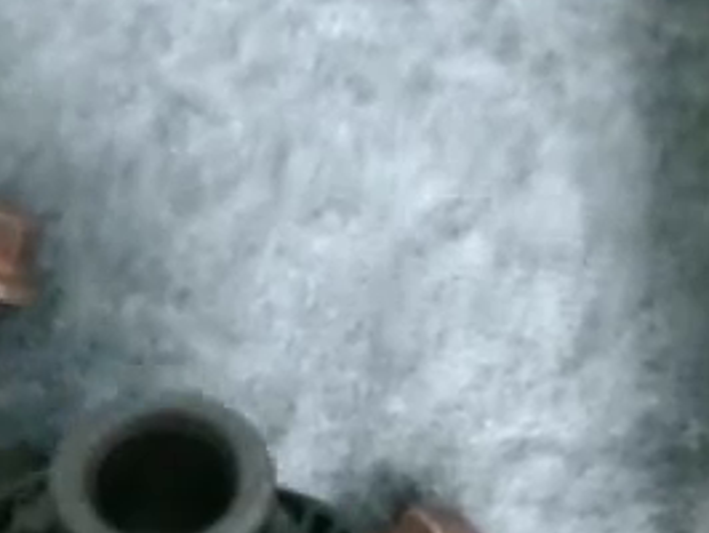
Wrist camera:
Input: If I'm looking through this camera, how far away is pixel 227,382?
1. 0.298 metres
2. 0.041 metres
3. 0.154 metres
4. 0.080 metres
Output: 3.
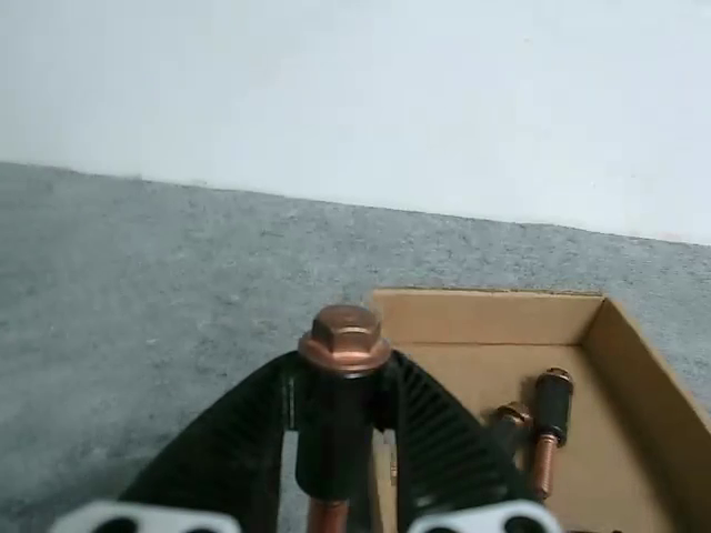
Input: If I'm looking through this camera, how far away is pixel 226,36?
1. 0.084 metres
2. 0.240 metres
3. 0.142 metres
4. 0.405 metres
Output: 4.
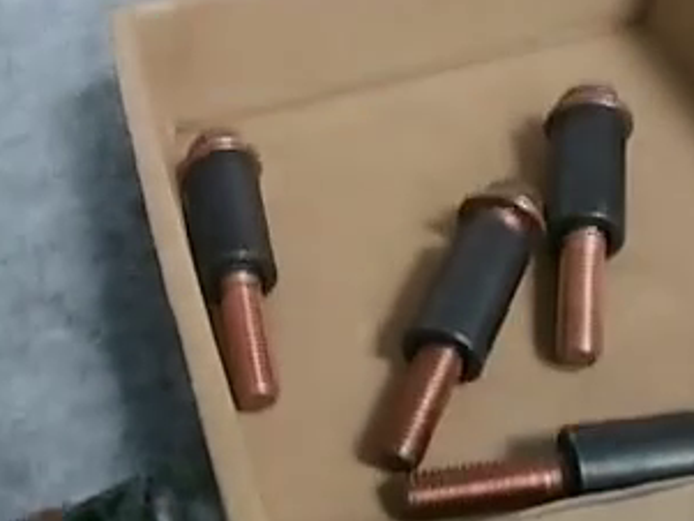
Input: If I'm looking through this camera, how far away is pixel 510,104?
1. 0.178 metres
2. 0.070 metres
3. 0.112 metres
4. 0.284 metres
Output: 4.
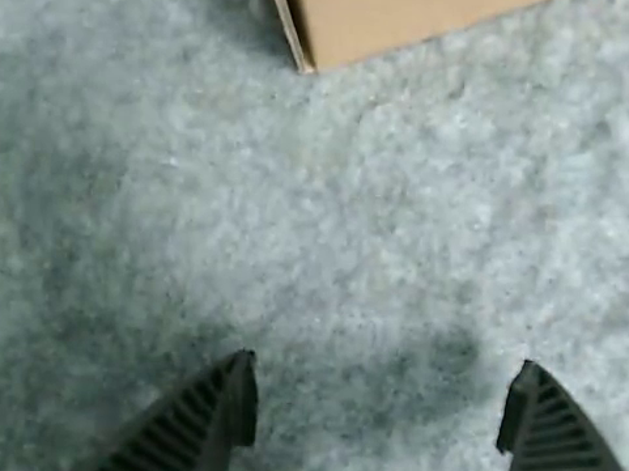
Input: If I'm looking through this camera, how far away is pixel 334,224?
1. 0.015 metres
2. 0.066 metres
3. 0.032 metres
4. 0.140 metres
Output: 4.
